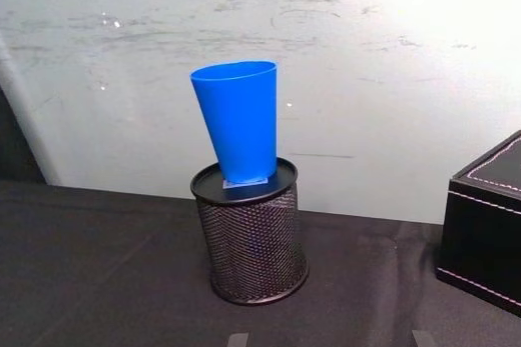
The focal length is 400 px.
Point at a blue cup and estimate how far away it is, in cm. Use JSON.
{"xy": [235, 92], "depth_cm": 26.3}
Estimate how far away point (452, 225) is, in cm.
30.3
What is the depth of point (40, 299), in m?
0.354
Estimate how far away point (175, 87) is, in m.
0.734
